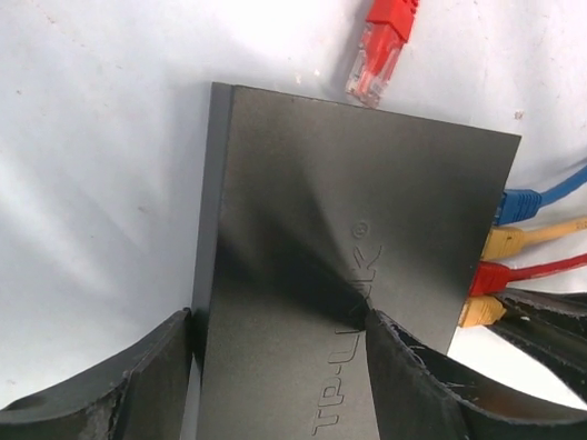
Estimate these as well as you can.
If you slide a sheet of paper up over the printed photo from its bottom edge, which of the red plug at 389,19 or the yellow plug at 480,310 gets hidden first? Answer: the yellow plug
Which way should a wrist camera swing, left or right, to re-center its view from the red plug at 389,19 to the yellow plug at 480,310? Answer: right
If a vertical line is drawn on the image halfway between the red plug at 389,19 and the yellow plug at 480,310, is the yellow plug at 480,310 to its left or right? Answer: right
